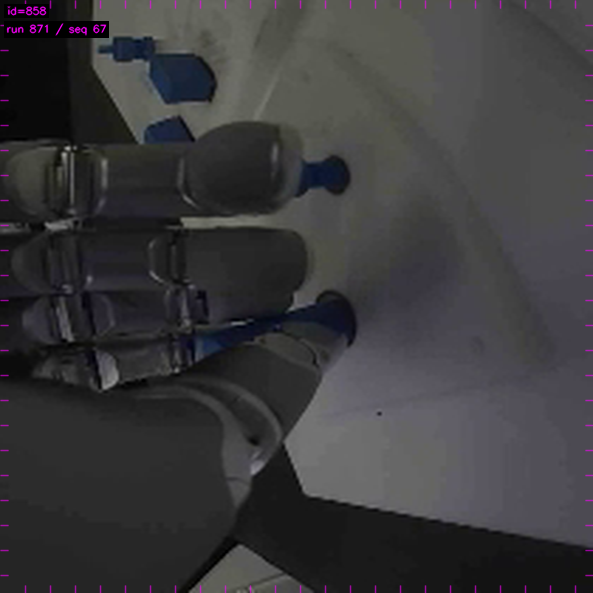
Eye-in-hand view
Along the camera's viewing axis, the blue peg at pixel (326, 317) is 0.128 m out.
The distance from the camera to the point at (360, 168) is 0.116 m.
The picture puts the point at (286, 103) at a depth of 0.134 m.
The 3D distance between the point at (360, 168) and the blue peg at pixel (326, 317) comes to 0.048 m.
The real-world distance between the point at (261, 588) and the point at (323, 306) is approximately 1.669 m.
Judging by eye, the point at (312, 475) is 0.200 m from the camera.
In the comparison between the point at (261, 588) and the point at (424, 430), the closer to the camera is the point at (424, 430).
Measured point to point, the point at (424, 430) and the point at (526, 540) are 0.045 m apart.
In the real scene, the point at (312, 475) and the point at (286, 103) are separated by 0.181 m, point to point.
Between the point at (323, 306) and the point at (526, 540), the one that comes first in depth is the point at (526, 540).
